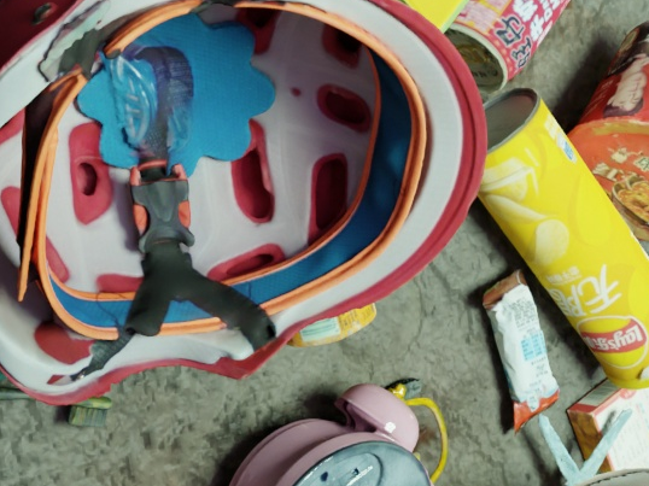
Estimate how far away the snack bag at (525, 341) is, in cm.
73.0
